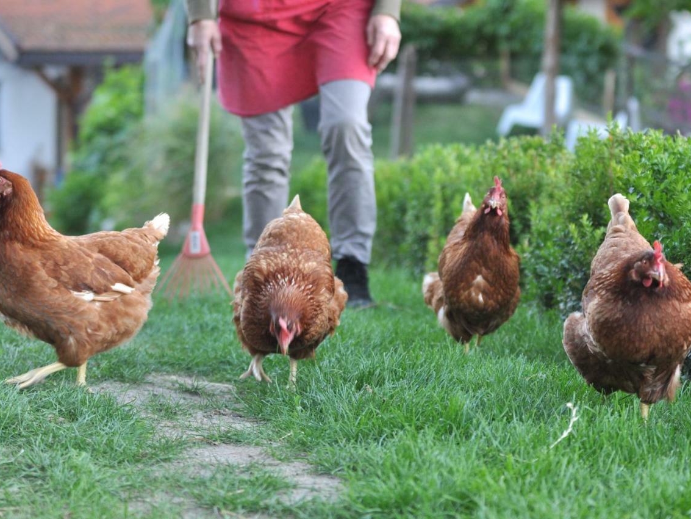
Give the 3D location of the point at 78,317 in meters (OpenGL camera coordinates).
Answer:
(-1.24, -0.27, -3.89)

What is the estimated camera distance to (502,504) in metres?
2.48

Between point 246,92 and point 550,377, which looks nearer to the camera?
point 550,377

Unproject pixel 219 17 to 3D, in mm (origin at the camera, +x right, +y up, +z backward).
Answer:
(-824, 1579, -5449)

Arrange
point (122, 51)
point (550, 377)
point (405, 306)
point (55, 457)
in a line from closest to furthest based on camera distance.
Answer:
1. point (55, 457)
2. point (550, 377)
3. point (405, 306)
4. point (122, 51)

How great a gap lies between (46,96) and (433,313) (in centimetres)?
1742

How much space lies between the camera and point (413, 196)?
7.63 metres

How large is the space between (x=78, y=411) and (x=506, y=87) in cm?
2142

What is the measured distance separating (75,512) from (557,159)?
422 cm

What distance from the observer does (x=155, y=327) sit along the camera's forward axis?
5.26 metres

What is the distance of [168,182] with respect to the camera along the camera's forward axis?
1264cm

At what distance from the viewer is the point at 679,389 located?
144 inches

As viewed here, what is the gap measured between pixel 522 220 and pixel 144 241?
111 inches

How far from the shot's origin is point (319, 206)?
10486 mm

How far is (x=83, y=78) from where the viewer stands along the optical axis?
21023 mm

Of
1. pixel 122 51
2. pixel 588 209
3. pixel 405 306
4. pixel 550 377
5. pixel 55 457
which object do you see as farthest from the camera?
pixel 122 51

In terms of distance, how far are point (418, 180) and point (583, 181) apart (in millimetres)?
2706

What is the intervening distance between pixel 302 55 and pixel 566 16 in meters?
18.6

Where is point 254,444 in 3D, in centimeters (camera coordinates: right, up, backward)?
(-36, -73, -327)

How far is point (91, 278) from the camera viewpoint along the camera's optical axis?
399 cm

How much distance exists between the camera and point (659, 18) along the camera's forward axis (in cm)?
1266

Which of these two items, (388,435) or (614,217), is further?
(614,217)

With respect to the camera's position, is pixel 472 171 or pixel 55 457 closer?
pixel 55 457
